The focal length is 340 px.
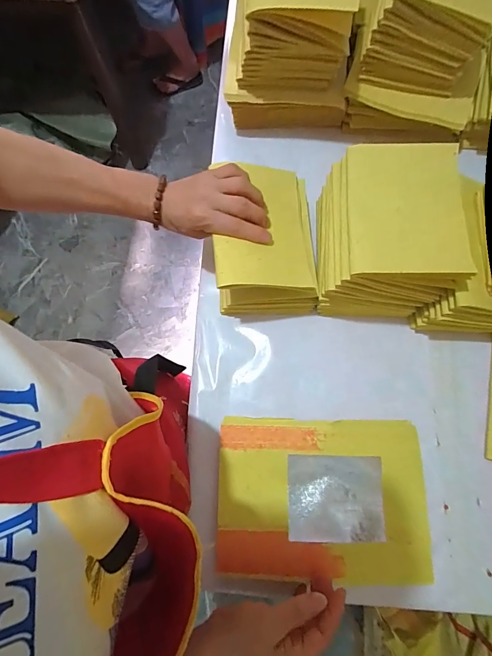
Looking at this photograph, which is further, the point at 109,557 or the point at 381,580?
the point at 381,580

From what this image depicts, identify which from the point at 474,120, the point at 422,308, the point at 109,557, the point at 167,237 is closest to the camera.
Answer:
the point at 109,557

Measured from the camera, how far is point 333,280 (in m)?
0.369

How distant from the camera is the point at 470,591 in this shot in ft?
1.229

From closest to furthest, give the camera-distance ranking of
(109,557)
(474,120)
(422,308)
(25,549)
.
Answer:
(25,549)
(109,557)
(422,308)
(474,120)

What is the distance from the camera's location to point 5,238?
1.522 metres

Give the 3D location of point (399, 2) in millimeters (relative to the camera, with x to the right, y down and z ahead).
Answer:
(161, -342, 362)

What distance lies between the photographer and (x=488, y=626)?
1.836 feet

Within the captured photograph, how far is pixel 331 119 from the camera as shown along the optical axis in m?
0.510

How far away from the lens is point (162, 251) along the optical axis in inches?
57.95

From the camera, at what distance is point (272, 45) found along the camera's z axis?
15.50 inches

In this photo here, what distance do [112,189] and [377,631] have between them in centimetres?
136.6

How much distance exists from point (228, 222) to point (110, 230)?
51.27 inches

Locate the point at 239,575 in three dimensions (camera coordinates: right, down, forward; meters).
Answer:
(-0.007, 0.263, 0.366)

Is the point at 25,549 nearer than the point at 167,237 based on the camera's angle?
Yes

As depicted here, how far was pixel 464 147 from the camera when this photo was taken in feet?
1.683

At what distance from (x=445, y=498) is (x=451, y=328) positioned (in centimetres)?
19.8

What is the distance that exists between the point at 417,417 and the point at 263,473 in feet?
0.643

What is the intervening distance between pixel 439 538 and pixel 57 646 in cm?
39.1

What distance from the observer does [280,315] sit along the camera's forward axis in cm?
45.0

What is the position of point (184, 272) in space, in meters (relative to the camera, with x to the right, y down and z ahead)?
(-0.259, -0.234, 1.448)

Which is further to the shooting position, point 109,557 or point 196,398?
point 196,398

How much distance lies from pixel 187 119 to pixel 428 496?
5.964 feet
